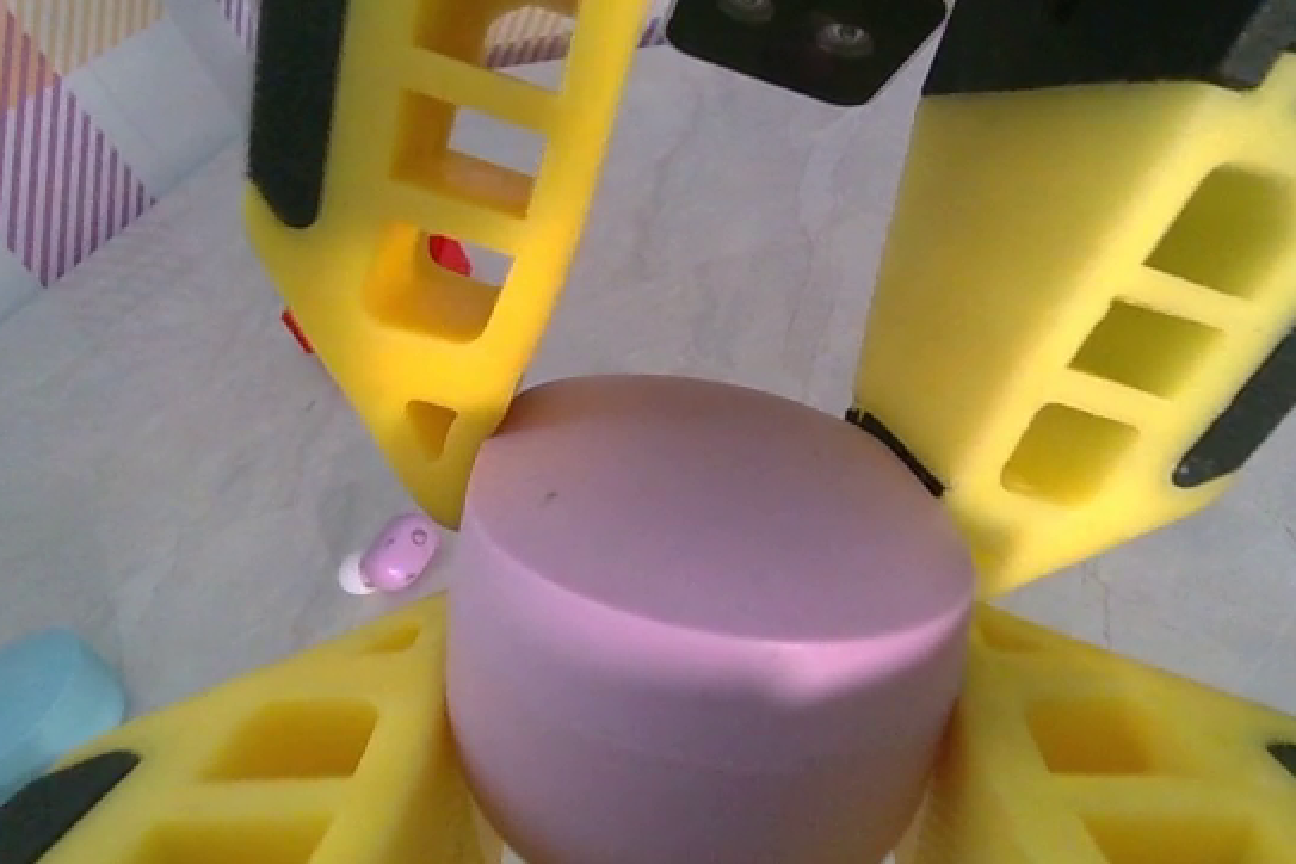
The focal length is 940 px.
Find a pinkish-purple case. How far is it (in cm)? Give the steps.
Position in the image: (705, 559)
Edges: (449, 621), (967, 621)
Apparent size = 967 - 449 = 518 px
True size ≈ 3.5 cm
Distance = focal length · true size / apparent size = 940 · 3.5 / 518 = 6.4 cm
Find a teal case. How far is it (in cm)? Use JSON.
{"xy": [13, 702], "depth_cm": 22.6}
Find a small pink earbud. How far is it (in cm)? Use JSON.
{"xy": [390, 554], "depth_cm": 24.5}
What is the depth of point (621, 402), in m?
0.087
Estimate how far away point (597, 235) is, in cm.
37.1
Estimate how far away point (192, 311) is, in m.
0.427
